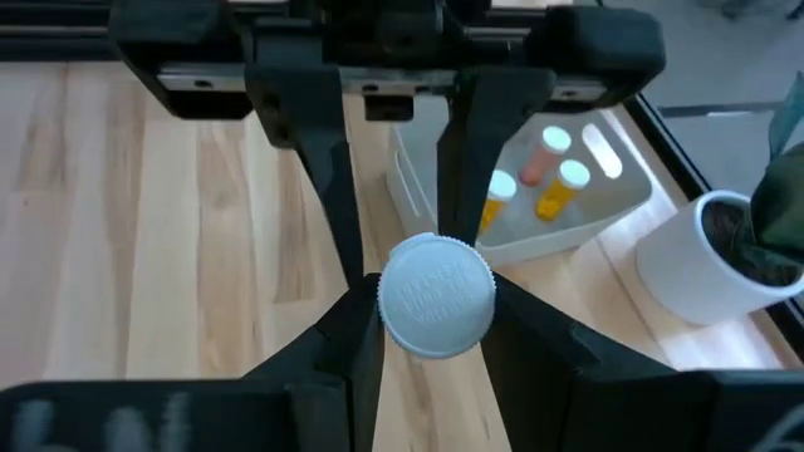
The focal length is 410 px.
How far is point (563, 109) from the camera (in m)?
0.187
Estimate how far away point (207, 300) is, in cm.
30.1
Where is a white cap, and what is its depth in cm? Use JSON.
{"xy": [436, 290], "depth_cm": 8.7}
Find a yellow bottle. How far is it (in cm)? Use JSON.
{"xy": [570, 181], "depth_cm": 33.7}
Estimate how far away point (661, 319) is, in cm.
35.6
